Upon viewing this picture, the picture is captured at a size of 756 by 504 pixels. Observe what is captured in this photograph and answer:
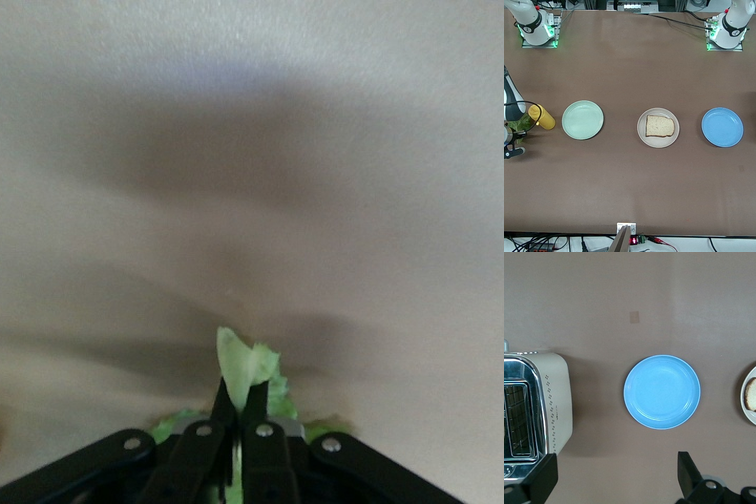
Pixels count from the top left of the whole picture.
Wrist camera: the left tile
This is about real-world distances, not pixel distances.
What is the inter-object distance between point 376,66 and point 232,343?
0.337ft

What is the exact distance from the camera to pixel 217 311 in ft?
0.533

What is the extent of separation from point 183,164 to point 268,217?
0.115 feet

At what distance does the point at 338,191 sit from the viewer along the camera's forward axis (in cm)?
14.4

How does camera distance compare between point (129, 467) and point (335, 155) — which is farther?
point (335, 155)

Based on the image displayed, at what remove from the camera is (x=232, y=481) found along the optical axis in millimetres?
143

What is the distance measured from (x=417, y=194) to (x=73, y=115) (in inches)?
4.77

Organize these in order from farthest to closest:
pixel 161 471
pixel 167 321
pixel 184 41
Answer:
pixel 167 321, pixel 184 41, pixel 161 471

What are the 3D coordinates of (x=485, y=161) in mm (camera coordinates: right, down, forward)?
(83, -32, 140)

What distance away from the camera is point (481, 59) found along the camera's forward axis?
0.419 feet

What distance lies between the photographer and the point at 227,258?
15.4cm

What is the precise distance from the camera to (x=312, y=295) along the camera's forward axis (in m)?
0.160

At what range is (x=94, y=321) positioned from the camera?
164mm

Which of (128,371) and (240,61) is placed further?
(128,371)

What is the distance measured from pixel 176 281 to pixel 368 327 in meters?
0.080

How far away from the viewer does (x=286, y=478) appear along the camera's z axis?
0.091 metres

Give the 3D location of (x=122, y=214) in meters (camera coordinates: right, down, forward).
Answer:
(-0.046, -0.014, 0.148)
